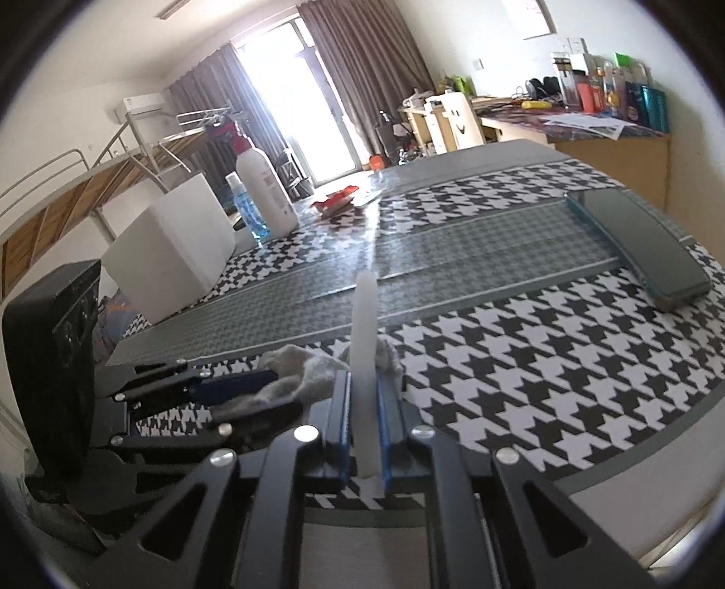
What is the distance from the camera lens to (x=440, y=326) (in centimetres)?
16.9

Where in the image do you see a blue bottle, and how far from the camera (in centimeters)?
(246, 211), 41.6 centimeters

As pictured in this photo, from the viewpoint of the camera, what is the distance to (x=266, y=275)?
1.062 feet

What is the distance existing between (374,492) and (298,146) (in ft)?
13.380

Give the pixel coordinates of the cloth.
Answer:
(308, 367)

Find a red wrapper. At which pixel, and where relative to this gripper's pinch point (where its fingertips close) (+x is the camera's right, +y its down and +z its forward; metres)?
(338, 199), offset (-0.037, -0.191, 0.244)

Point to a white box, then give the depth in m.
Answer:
[177, 244], 0.311 m

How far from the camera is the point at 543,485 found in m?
0.050

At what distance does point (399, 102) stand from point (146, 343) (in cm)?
374.5

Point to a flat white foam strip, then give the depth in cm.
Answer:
(365, 326), 13.6 cm

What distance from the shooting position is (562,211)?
20.4cm

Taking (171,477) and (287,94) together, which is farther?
(287,94)

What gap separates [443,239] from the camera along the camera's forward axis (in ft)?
0.779

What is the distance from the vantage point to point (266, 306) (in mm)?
269

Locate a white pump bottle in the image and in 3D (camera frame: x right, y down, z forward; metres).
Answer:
(265, 190), at (-0.140, -0.169, 0.355)

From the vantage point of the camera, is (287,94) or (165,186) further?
(287,94)

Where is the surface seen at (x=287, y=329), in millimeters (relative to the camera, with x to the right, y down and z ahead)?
(-64, 17, 227)

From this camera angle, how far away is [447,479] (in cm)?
5.8

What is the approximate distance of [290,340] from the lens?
21.4 cm

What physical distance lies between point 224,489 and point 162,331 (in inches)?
15.97

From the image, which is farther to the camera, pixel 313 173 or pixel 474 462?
pixel 313 173

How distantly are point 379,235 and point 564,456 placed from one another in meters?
0.257

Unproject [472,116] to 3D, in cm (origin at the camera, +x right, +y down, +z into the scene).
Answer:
(37.3, -65.9, 72.9)
